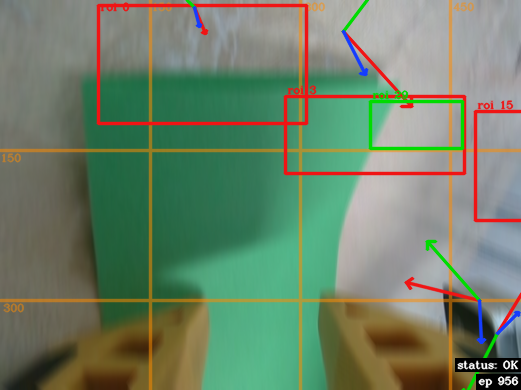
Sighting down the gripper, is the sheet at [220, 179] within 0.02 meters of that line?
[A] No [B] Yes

A

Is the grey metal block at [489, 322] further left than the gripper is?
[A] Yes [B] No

B

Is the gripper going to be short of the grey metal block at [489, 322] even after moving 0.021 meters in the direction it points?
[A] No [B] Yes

B

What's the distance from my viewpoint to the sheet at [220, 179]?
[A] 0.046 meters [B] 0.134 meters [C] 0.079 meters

C

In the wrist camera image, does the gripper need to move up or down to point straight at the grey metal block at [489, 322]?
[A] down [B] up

A

